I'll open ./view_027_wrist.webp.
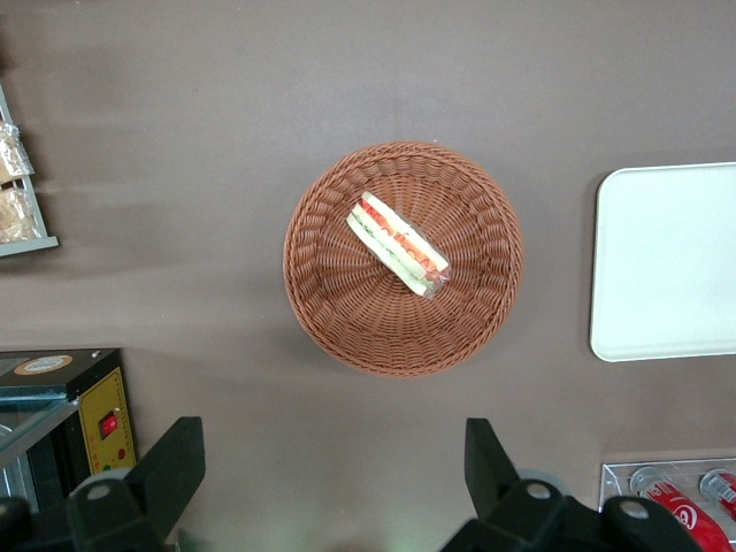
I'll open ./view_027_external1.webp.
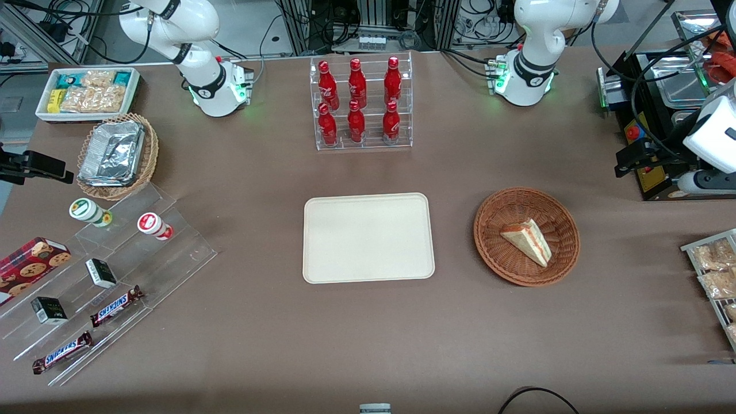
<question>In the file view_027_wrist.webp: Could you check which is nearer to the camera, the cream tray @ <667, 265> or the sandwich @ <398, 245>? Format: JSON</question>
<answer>{"value": "sandwich"}</answer>
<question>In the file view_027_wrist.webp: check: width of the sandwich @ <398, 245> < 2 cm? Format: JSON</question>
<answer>{"value": false}</answer>
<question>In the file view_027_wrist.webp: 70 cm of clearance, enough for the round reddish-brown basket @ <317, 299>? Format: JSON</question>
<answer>{"value": true}</answer>
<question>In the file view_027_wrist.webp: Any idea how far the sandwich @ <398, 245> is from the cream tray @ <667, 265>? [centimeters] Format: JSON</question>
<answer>{"value_cm": 39.0}</answer>
